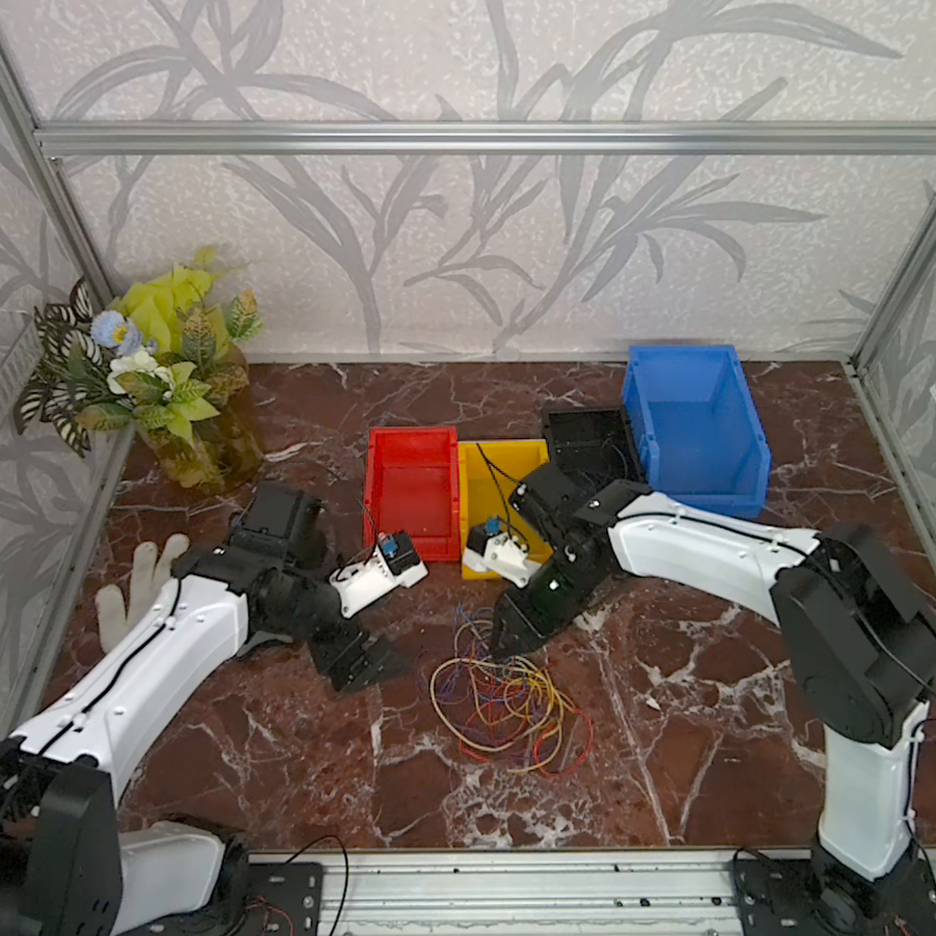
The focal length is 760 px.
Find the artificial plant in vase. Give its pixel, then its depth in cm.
(159, 359), 91.5 cm
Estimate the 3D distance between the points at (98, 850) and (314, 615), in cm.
30.6
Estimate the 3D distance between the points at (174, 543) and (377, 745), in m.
0.387
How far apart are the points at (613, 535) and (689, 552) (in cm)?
7.8
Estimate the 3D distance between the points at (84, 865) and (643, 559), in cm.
45.3
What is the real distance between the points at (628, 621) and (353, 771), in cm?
36.9
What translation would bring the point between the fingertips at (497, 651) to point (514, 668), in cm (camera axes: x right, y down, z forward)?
1.8, 1.4, -2.0
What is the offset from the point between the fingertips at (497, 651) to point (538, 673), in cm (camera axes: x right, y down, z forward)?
4.6, 2.2, -1.2
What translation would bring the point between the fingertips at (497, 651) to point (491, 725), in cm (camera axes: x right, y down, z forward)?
-0.8, 7.9, -1.8
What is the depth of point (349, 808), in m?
0.811
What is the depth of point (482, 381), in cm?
120.8
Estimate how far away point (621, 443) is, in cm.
105.1
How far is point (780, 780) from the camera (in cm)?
83.0
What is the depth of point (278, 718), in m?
0.873
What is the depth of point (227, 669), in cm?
91.0
